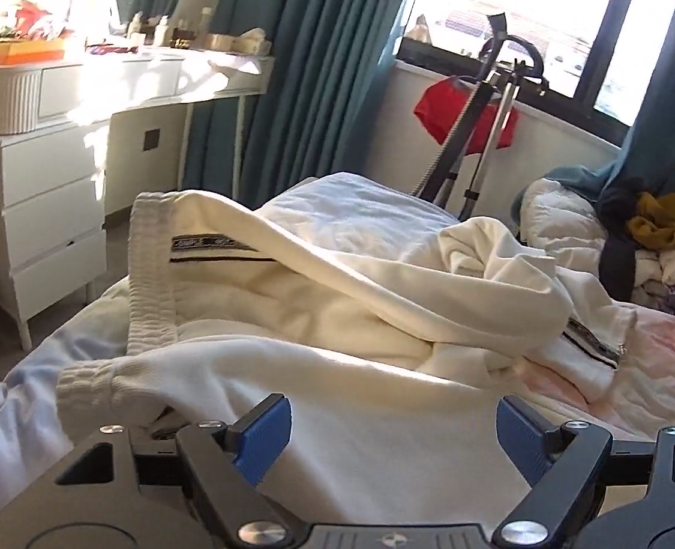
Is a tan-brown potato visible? No.
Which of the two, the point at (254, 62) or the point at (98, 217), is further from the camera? The point at (254, 62), by depth.
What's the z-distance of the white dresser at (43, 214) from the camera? Maybe 0.981 m.
